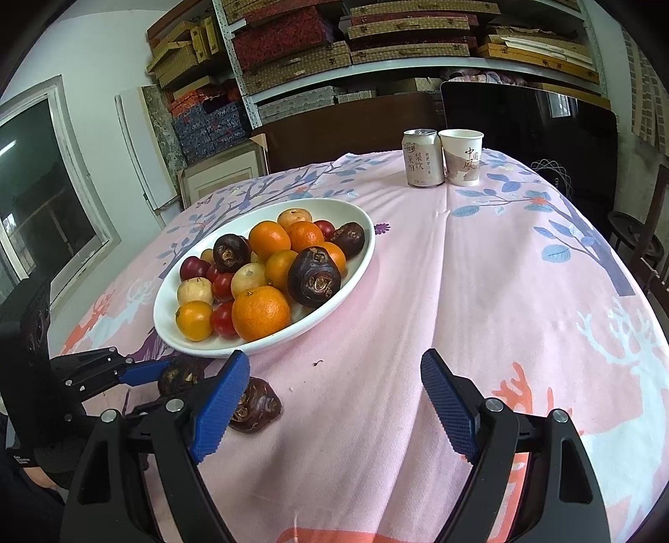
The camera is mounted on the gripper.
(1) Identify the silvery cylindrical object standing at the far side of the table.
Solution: It is a drink can.
(2) Based on this photo, what's the distance between point [305, 354] and the loose chestnut at [255, 407]? No need to be exact. Don't use digits.
Solution: fifty-nine millimetres
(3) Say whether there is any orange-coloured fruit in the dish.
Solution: Yes, there is.
(4) For this image, determine the depth of the loose chestnut at [255, 407]. No need to be exact. Don't use digits.
Solution: one hundred forty-seven millimetres
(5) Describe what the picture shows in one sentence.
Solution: Two black grippers with blue pads reach over a table with a pink patterned cloth, which holds a white dish of assorted fruit, a can and a paper cup, with shelves of boxes behind.
